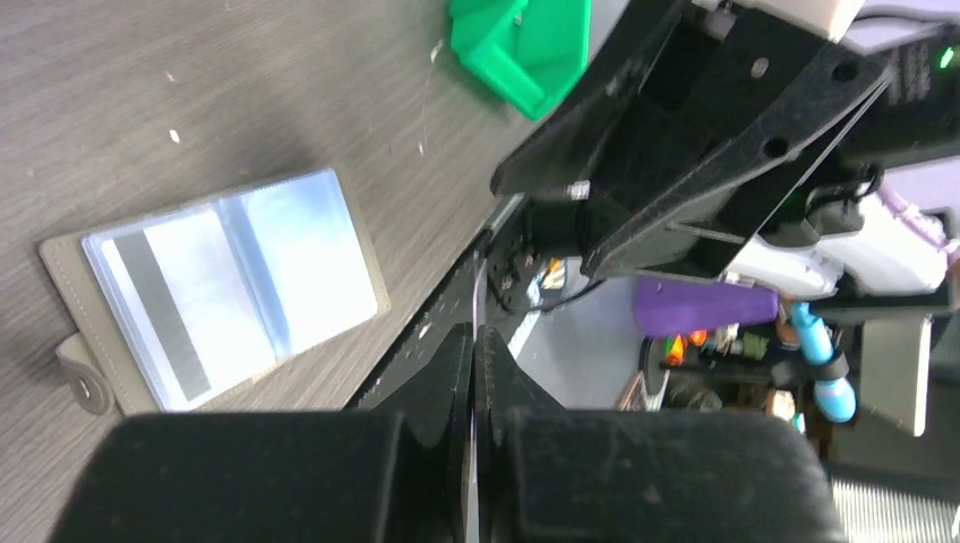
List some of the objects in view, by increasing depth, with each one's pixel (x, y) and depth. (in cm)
beige wallet: [101, 368]; 21.7 cm
green plastic box: [531, 53]; 50.0 cm

